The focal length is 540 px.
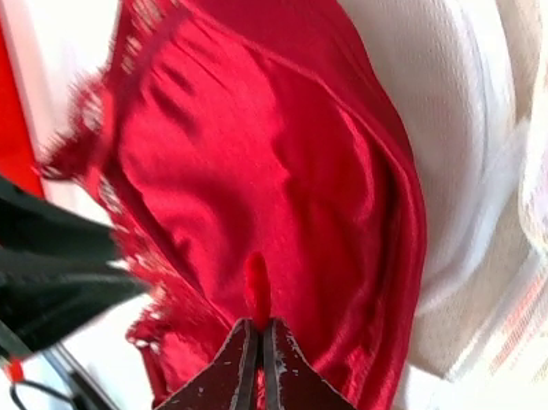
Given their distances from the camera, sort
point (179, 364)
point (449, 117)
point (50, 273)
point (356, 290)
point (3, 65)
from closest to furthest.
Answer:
point (449, 117), point (356, 290), point (179, 364), point (50, 273), point (3, 65)

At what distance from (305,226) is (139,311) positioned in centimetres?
26.0

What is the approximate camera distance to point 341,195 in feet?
0.522

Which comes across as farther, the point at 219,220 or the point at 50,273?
the point at 50,273

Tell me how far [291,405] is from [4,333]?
25.0 cm

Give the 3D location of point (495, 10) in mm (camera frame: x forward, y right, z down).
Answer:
(117, 47, -41)

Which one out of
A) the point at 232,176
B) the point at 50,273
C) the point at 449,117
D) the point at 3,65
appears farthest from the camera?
the point at 3,65

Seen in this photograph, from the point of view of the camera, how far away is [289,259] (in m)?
0.174

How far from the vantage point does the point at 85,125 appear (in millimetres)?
214

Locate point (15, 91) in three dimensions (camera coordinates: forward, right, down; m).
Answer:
(0.437, -0.206, -0.090)

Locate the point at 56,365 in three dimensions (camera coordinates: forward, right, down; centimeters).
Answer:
(63.4, -26.3, 19.4)

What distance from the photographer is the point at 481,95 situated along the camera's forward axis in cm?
12.5

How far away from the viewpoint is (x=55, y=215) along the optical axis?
0.308m

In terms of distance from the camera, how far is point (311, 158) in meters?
0.165

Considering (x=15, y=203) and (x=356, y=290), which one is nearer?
(x=356, y=290)

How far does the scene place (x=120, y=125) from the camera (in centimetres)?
21.0

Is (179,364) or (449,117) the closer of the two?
(449,117)

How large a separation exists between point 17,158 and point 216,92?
0.325m

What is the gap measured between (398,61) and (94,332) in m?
0.443

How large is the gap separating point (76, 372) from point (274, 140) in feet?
1.732

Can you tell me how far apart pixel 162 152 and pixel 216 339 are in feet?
0.244

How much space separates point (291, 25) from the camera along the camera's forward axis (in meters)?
0.140

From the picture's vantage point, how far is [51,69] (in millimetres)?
372
